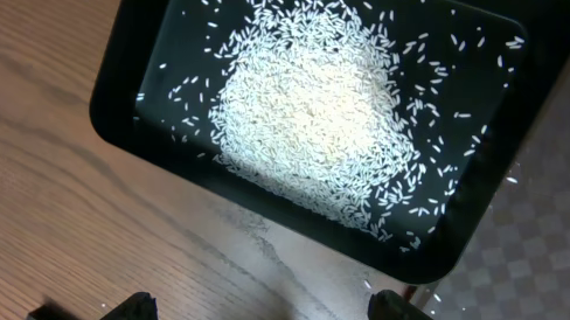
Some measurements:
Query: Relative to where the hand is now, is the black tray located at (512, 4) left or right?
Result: The black tray located at (512, 4)? right.
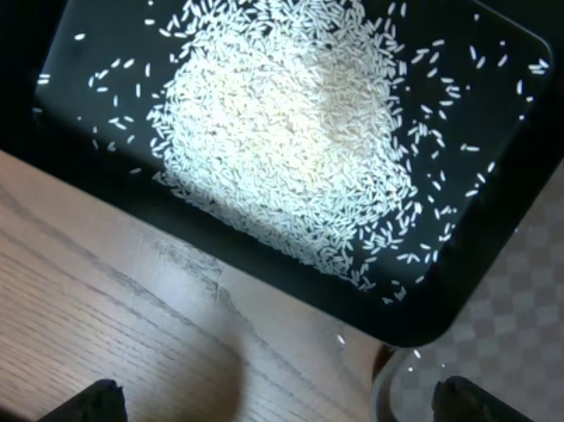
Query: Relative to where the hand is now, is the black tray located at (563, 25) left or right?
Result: The black tray located at (563, 25)? right.
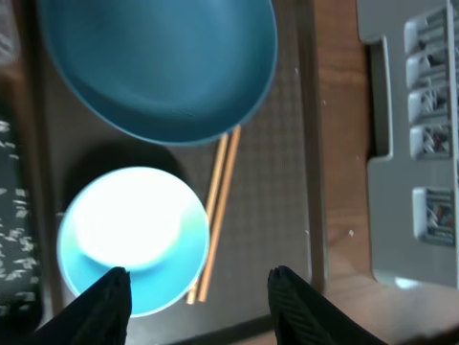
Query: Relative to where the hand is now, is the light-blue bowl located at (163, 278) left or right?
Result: The light-blue bowl located at (163, 278)? left.
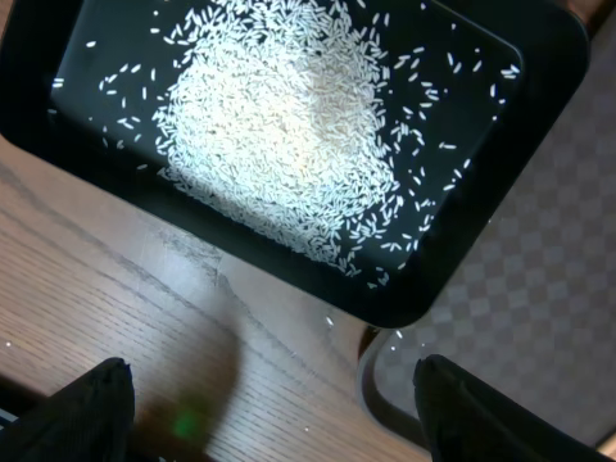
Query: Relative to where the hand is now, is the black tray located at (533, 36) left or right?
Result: The black tray located at (533, 36)? right.
